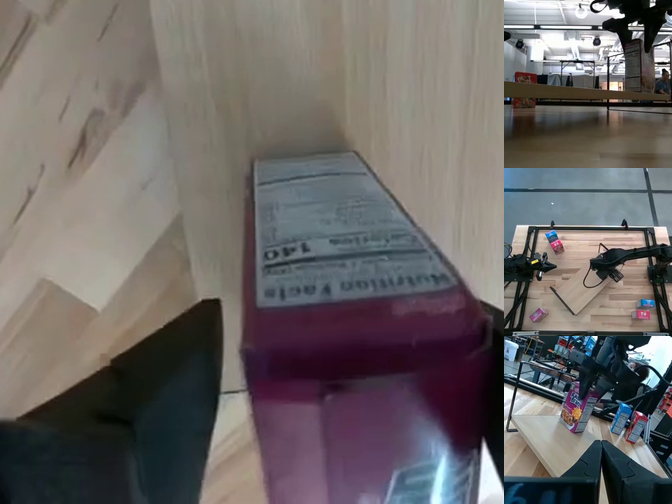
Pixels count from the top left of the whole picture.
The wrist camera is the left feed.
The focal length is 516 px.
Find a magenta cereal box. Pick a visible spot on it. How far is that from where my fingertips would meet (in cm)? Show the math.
Where the fingertips would meet: at (349, 320), depth ~ 10.9 cm
Magenta cereal box: at (362, 312), depth ~ 8.4 cm
Ahead = object depth - fingertip depth = 8.4 - 10.9 = -2.5 cm
Right of the fingertips ~ 0.0 cm
Down from the fingertips ~ -0.6 cm
Total distance = sqrt(ahead**2 + right**2 + down**2) = sqrt((-2.5)**2 + 0.0**2 + (-0.6)**2) = 2.6 cm
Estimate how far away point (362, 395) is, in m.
0.08
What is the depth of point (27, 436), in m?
0.04
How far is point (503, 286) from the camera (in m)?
0.22
